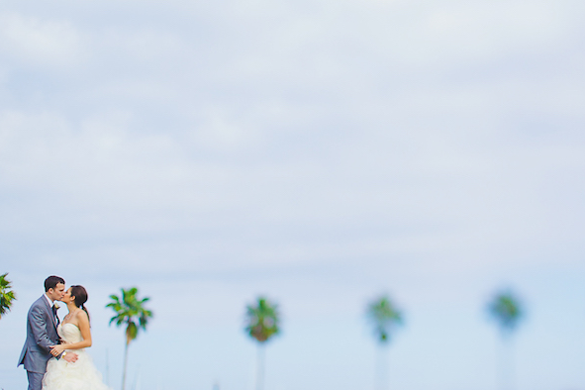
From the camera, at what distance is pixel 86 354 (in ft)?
45.4

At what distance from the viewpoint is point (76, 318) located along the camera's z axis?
13638mm

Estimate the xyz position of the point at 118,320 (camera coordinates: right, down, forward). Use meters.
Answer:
(-6.57, 4.73, 24.35)

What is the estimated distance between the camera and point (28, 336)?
42.6ft

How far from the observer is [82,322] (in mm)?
13588

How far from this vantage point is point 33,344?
42.5 ft

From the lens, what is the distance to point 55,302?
1323cm

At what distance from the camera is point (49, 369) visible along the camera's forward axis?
13168 millimetres

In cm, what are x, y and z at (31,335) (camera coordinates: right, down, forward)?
(-527, 284, 1293)

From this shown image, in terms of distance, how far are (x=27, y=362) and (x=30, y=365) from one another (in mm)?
85

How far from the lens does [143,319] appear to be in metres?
36.2

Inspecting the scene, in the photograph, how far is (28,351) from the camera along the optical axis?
42.4 feet

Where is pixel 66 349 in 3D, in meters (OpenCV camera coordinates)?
(-4.67, 3.21, 13.30)
